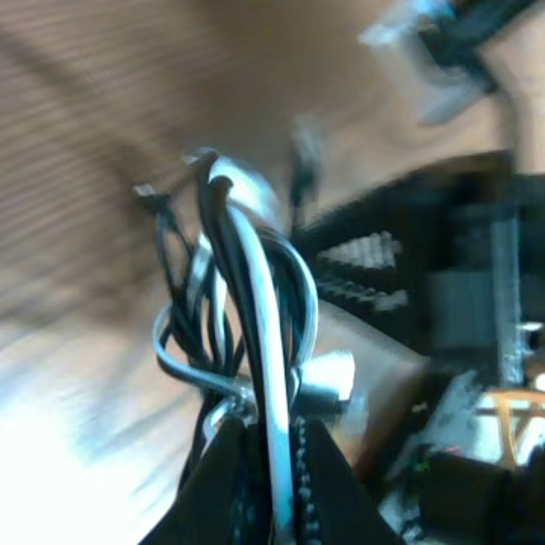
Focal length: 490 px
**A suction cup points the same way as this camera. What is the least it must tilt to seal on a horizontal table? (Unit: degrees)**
45°.

